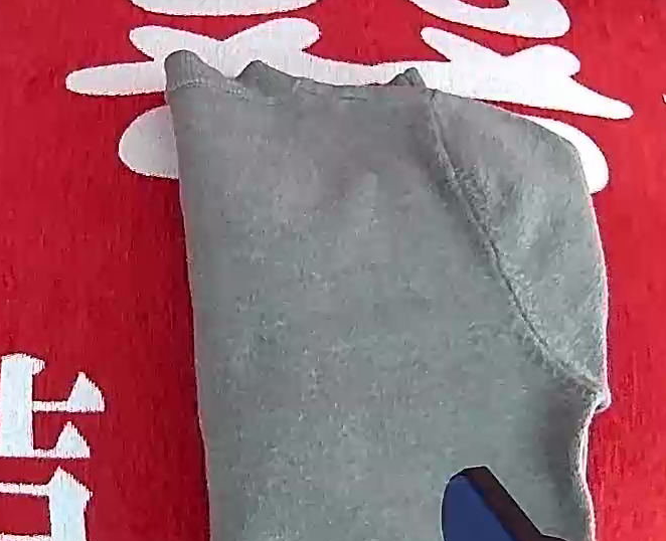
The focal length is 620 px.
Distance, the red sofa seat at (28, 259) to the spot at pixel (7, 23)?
0.199 meters

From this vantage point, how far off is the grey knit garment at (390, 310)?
Maybe 0.307 meters.

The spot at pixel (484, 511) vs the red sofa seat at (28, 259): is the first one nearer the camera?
yes

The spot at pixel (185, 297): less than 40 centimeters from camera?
yes

